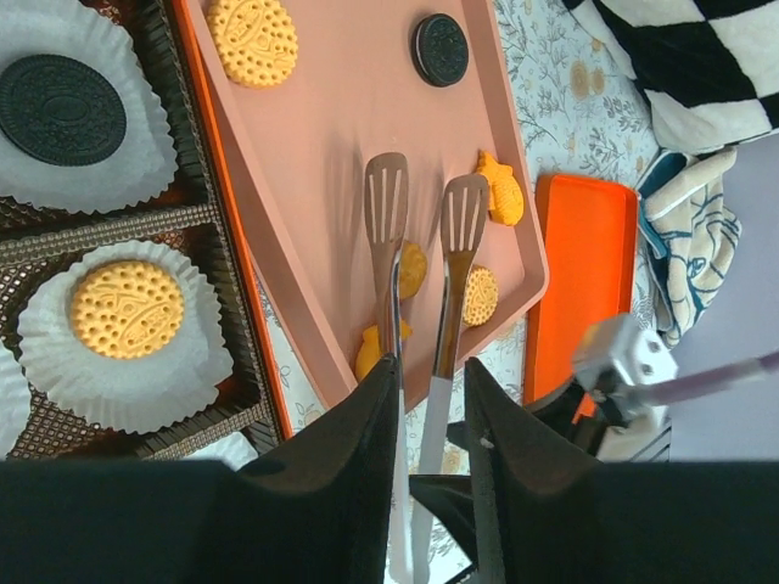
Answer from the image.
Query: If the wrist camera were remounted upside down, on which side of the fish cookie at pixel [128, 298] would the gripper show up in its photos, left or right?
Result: left
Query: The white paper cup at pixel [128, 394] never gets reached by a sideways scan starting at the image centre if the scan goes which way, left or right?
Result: right
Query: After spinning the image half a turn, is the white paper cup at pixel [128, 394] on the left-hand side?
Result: no
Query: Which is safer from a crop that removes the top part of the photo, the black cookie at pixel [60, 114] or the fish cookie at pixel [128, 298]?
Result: the fish cookie
